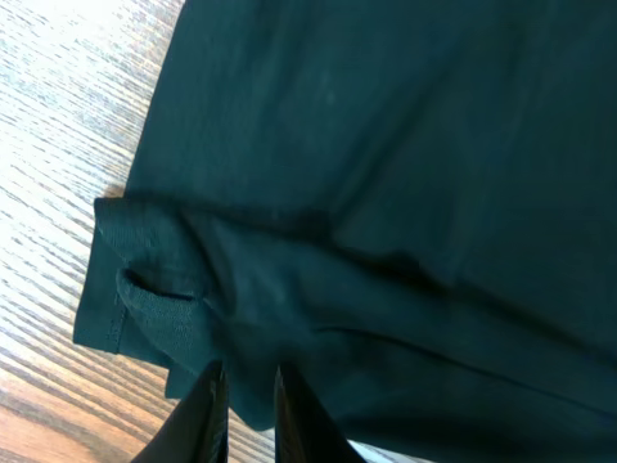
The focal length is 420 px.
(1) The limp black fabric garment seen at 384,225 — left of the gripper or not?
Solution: Nope
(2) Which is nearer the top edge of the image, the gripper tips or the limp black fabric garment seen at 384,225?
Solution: The limp black fabric garment seen at 384,225
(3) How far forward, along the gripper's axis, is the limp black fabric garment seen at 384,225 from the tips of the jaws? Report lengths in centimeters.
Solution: 9.9 cm
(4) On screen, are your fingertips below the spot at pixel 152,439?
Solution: Nope
